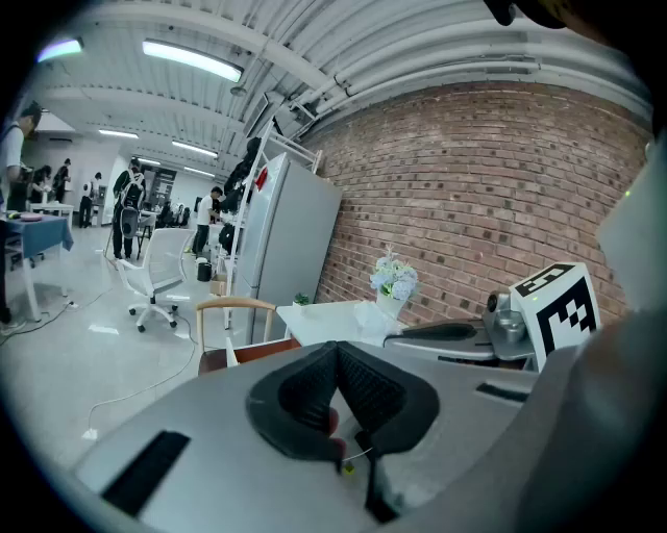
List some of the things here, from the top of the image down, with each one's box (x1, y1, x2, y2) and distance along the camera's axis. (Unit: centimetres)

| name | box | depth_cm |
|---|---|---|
| white metal rack | [221, 121, 322, 329] | 123.1 |
| gray refrigerator | [231, 153, 342, 345] | 98.8 |
| black backpack | [219, 223, 234, 254] | 123.4 |
| black trash bin | [197, 262, 212, 282] | 210.4 |
| cardboard box | [209, 274, 226, 297] | 150.5 |
| white flower vase | [376, 290, 405, 320] | 35.4 |
| small green potted plant | [293, 293, 310, 314] | 63.8 |
| wooden chair | [196, 297, 300, 375] | 45.1 |

